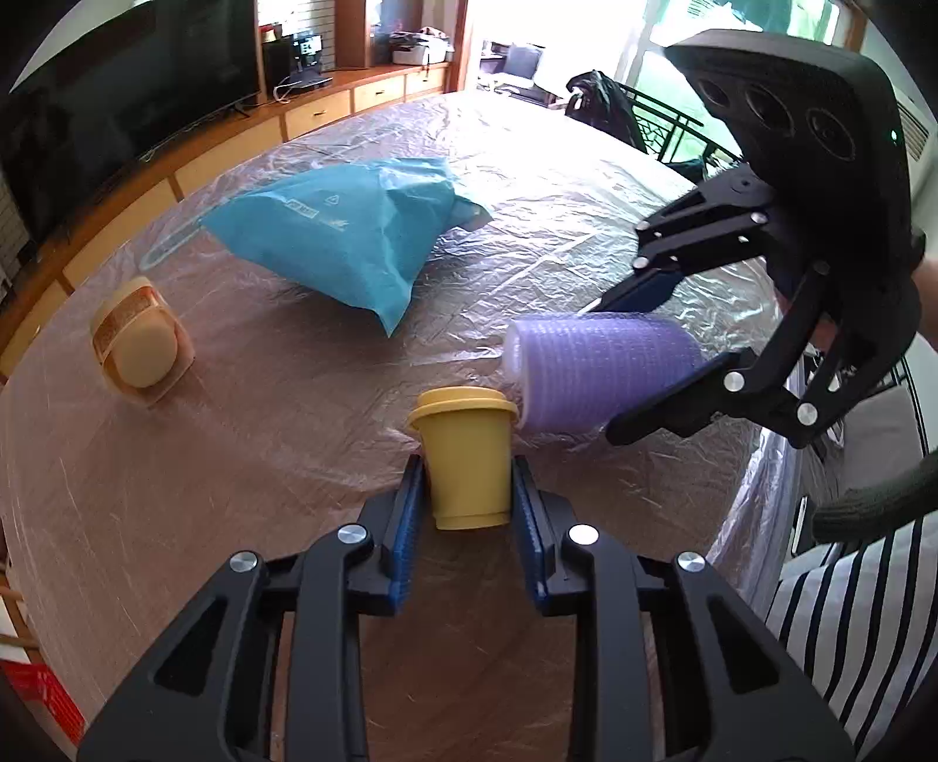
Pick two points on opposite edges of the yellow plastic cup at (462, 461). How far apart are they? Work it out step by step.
Real size ≈ 4.2 cm
Edges: (462, 387), (462, 529)
Size in pixels = 529 - 387 = 142 px
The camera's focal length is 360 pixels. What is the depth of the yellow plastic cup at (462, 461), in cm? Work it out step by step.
Distance = focal length × real size / size in pixels = 360 × 4.2 / 142 = 10.6 cm
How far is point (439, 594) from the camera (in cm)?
10.4
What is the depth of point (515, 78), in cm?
225.5
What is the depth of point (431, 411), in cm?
10.5
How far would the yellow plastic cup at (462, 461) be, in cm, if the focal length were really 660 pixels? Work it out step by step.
Distance = focal length × real size / size in pixels = 660 × 4.2 / 142 = 19.5 cm
